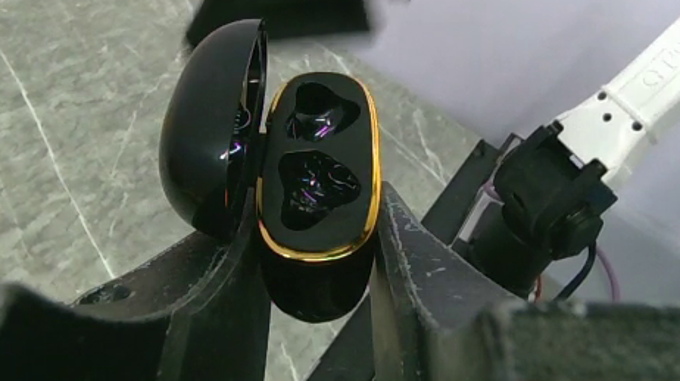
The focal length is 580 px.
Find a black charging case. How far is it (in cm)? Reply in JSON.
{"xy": [314, 159], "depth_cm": 11.6}
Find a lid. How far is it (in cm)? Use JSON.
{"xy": [209, 147], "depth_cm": 9.4}
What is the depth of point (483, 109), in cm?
79.1
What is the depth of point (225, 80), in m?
0.103
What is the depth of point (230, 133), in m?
0.096
